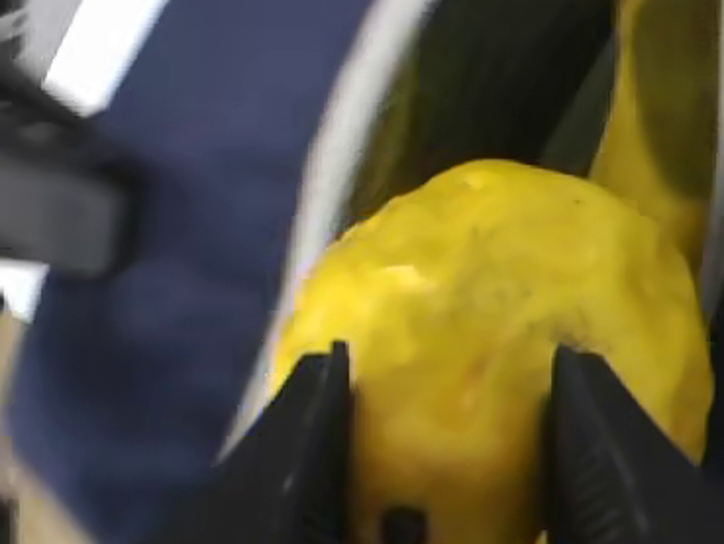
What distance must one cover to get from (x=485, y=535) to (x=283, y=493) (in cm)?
2.8

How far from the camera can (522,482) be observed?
0.11 metres

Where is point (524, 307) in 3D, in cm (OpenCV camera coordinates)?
(1.9, 0.4, 11.0)

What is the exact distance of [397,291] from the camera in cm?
11.1

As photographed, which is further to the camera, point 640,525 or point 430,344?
point 430,344

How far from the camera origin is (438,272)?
0.366 feet

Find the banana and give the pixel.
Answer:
(660, 30)

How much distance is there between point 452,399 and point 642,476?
0.02m

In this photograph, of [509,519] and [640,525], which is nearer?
[640,525]

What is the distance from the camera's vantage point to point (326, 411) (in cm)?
10.1

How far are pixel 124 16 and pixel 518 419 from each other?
54.4cm

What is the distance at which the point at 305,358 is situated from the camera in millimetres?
115

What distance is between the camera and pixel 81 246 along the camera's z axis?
172mm

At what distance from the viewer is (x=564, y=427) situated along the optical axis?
10.3cm

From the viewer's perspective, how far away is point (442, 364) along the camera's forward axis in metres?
0.11

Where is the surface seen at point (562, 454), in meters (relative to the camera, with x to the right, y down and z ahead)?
(0.022, 0.020, 0.105)

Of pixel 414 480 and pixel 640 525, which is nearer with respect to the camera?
pixel 640 525
